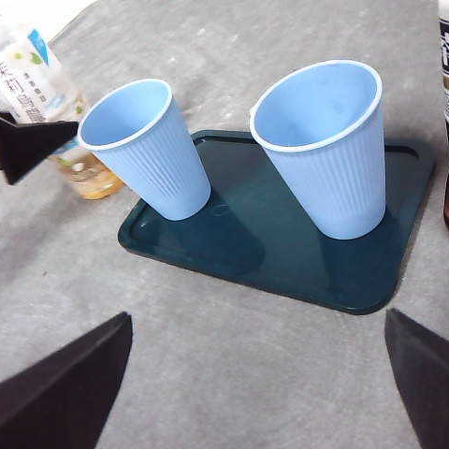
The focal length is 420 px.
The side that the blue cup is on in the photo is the right.
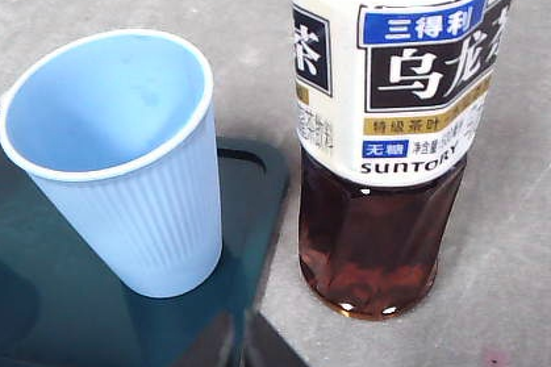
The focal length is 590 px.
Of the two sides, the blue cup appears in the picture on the left.
